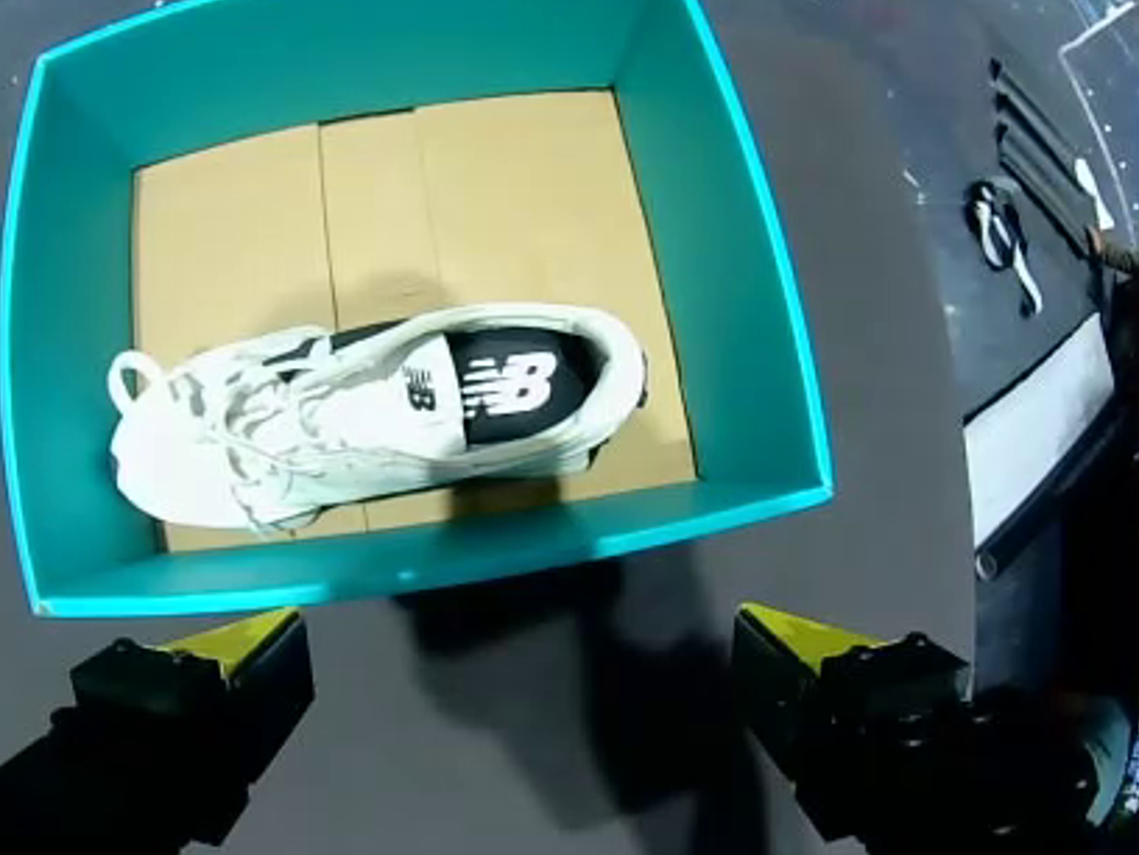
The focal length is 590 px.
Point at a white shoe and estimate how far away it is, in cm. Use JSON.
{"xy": [383, 400], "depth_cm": 26.1}
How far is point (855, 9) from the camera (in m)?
1.403
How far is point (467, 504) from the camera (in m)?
0.351
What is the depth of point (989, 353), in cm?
131.4
